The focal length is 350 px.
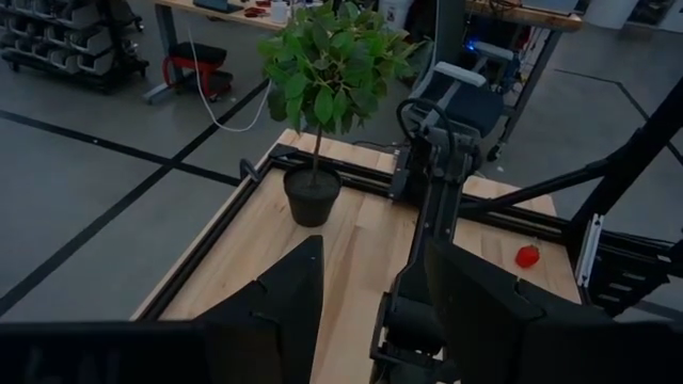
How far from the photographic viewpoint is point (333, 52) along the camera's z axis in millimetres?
458

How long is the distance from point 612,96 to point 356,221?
437.9 cm

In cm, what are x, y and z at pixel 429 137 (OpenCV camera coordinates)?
(11.8, -8.1, 47.5)

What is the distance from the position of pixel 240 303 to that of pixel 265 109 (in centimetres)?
293.5

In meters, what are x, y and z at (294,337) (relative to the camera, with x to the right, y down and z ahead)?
(-0.010, 0.028, 0.068)

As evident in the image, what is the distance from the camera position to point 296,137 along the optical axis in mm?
984

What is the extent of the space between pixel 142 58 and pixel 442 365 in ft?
12.446

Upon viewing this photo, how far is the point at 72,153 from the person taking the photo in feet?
7.033

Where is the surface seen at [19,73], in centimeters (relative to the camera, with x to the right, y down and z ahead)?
(-266.9, -101.0, 281.8)

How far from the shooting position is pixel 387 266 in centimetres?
69.5

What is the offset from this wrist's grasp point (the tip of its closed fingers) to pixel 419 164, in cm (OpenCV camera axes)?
(8.9, -5.9, 34.3)

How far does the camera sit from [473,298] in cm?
7.6

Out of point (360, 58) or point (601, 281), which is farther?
point (601, 281)

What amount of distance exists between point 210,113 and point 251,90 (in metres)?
0.530

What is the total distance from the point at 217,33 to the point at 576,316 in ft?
15.125

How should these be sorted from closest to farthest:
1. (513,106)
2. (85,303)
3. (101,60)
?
(85,303) < (513,106) < (101,60)

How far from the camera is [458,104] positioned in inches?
74.04

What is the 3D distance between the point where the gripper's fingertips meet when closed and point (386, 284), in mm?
576

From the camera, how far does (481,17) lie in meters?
2.172

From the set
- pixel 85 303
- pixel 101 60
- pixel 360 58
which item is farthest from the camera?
pixel 101 60

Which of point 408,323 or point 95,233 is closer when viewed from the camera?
point 408,323

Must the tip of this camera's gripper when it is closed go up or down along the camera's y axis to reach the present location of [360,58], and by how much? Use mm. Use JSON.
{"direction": "up", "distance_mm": 202}

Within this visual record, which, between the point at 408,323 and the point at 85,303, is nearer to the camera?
the point at 408,323

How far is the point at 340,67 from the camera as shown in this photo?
458 millimetres

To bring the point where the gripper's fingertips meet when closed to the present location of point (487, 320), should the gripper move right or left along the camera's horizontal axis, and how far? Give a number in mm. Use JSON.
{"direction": "right", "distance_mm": 19}

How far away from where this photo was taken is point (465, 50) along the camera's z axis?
7.191ft

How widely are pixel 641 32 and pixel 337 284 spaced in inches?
280.75
